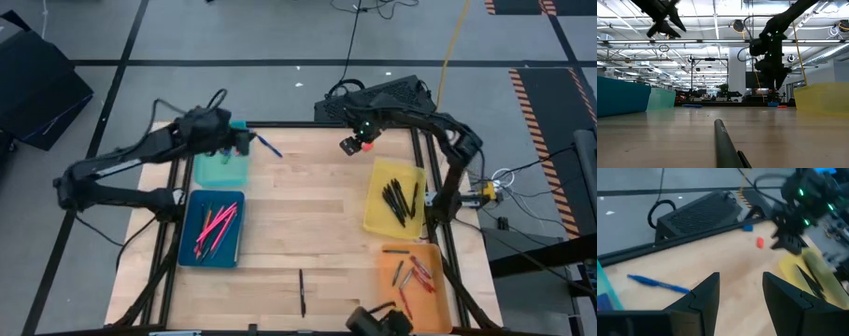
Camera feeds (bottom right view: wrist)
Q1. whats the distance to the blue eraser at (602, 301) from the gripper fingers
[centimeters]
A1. 29.9

